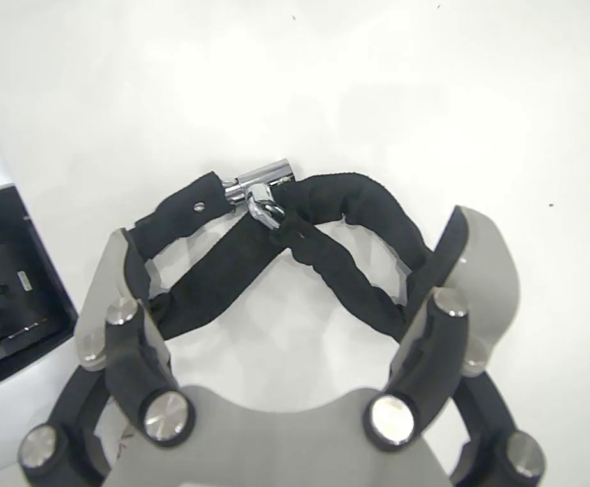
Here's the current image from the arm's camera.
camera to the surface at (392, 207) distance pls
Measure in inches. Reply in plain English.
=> The surface at (392, 207) appears at a camera distance of 7.7 in.
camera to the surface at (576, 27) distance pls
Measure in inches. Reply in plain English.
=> The surface at (576, 27) appears at a camera distance of 8.7 in.
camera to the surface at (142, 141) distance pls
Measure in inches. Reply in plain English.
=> The surface at (142, 141) appears at a camera distance of 8.0 in.
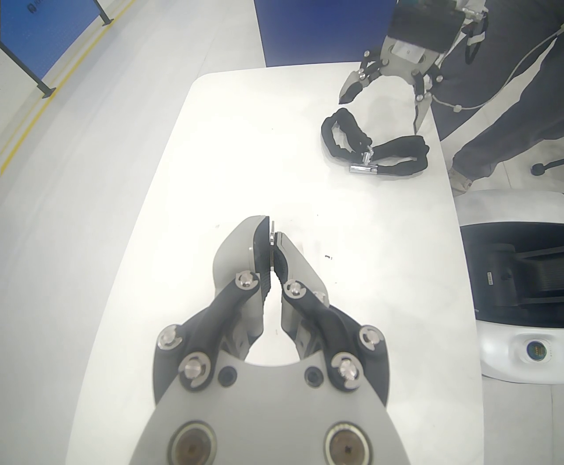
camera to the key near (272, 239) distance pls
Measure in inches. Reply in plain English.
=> The key near (272, 239) appears at a camera distance of 5.2 in.
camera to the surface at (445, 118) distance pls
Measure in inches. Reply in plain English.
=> The surface at (445, 118) appears at a camera distance of 32.1 in.
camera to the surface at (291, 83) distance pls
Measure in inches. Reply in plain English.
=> The surface at (291, 83) appears at a camera distance of 20.7 in.
